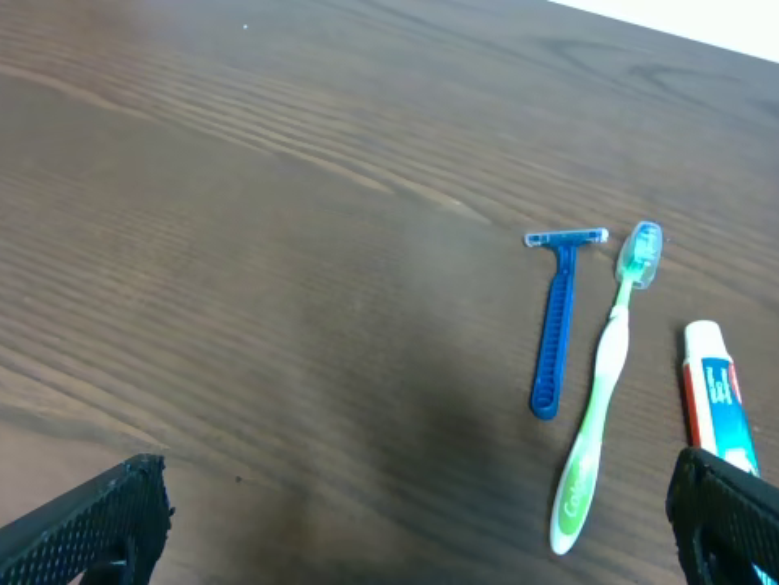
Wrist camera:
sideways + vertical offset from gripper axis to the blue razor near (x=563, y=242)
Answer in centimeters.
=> 8.9 centimeters to the right, then 3.3 centimeters down
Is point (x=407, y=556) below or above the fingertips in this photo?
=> Below
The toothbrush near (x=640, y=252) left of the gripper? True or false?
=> False
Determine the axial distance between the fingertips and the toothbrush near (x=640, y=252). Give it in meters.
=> 0.195 meters
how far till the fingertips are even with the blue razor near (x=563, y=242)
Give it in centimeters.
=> 20.9 centimeters
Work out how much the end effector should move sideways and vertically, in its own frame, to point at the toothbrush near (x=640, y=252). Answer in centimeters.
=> 12.7 centimeters to the right, then 3.3 centimeters down
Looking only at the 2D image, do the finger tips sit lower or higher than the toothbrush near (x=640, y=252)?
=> Lower
